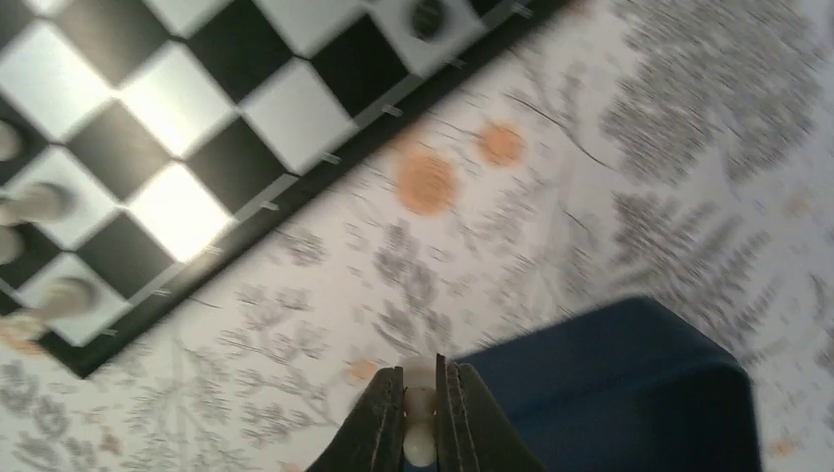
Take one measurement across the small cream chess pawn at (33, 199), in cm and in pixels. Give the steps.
Actual span ≈ 1.5 cm
Edges: (32, 184), (35, 222)
Apparent span = √((35 - 32)² + (222 - 184)²) = 38 px
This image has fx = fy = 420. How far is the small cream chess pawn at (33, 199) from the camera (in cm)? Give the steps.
Depth = focal length × actual span / apparent span = 420 × 1.5 / 38 = 16.6 cm
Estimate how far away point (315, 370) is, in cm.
22.1
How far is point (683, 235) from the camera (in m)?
0.216
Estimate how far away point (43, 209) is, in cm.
16.6
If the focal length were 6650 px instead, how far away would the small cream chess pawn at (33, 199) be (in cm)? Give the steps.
Depth = focal length × actual span / apparent span = 6650 × 1.5 / 38 = 262.5 cm
